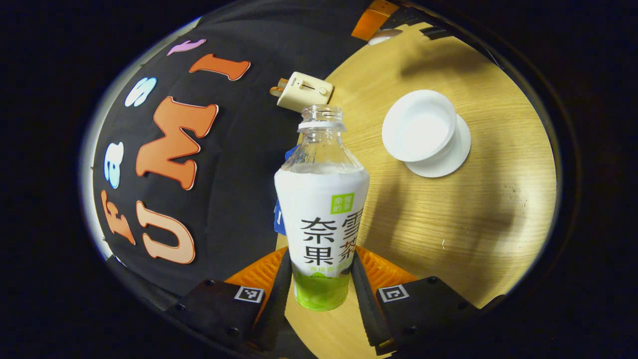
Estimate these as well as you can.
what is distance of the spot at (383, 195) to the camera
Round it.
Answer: About 22 centimetres.
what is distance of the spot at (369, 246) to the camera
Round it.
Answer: About 21 centimetres.
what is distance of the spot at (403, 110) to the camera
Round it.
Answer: About 14 centimetres.
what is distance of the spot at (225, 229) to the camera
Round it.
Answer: About 57 centimetres.
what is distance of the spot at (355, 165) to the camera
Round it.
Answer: About 9 centimetres.
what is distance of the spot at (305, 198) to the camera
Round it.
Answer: About 8 centimetres.
